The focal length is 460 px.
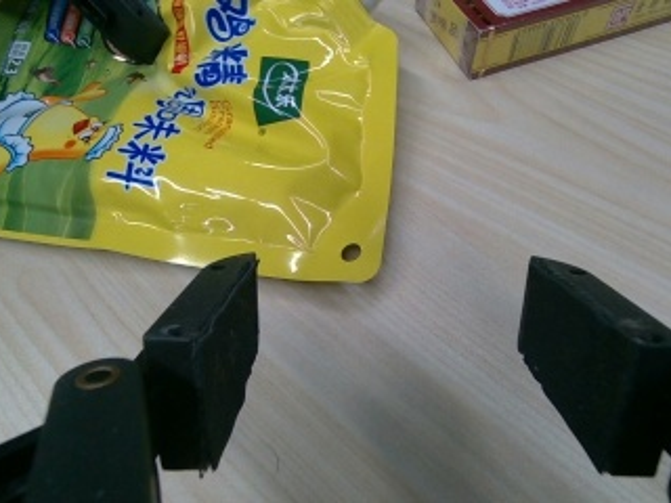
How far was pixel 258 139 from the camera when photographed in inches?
6.48

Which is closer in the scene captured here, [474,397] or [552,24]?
[474,397]

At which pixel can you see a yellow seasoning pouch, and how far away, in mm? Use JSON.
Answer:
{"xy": [248, 137], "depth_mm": 165}

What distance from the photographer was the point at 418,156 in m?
0.179

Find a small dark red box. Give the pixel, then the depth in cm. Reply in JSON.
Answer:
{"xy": [554, 28], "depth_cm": 19.0}

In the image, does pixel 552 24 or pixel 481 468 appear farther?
pixel 552 24

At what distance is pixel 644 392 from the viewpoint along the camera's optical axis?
67 millimetres

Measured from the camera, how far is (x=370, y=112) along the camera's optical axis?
172 mm

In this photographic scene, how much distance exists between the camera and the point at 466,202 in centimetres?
16.7

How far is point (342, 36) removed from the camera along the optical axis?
18.3 centimetres

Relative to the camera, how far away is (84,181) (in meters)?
0.164

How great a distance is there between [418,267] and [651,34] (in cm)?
16.6

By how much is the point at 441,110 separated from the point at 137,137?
0.121 meters

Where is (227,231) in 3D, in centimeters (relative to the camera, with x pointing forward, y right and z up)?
(15.7, -3.7, 0.7)

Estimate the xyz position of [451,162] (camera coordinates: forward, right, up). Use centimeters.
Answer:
(17.7, 4.5, 3.5)

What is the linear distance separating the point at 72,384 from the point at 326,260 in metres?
0.096

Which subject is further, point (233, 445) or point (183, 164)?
point (183, 164)

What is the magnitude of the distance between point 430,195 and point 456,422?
3.17 inches

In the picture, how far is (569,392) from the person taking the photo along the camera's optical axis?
0.082 metres
